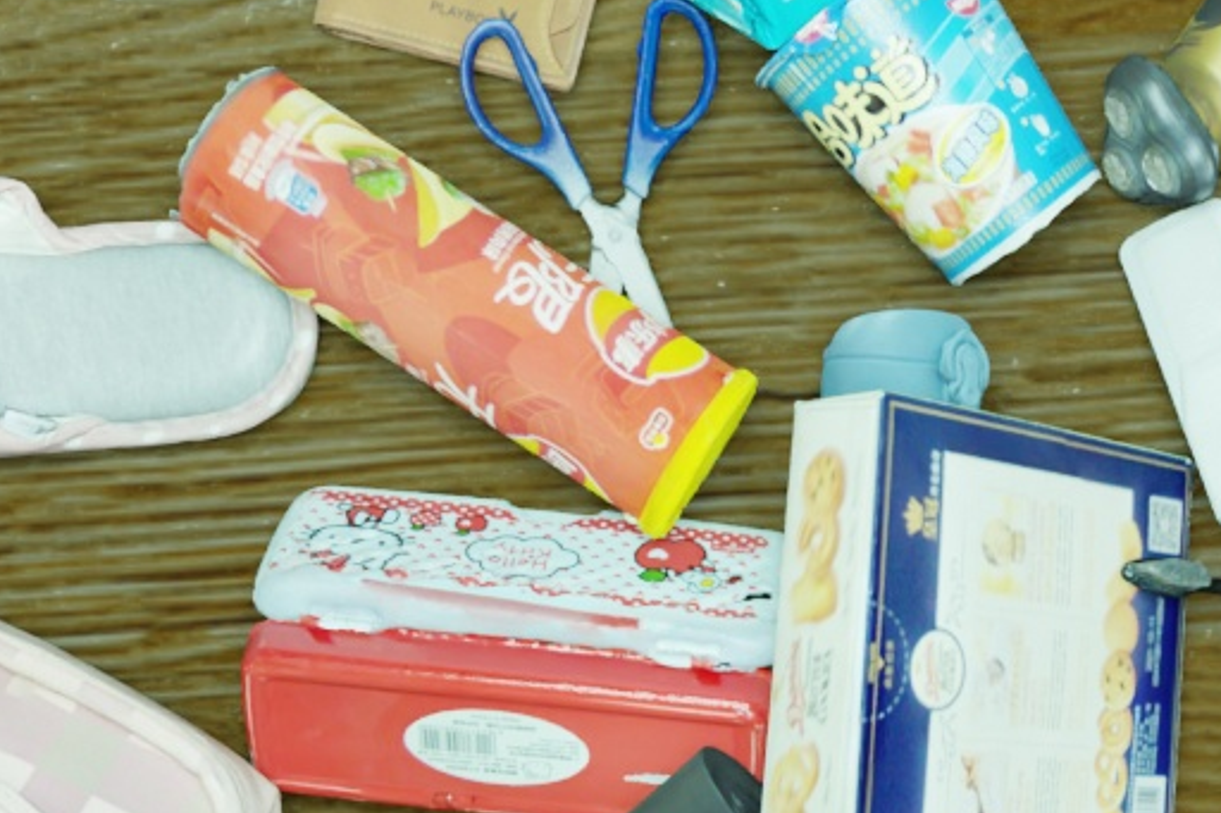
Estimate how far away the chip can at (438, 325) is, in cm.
81.2
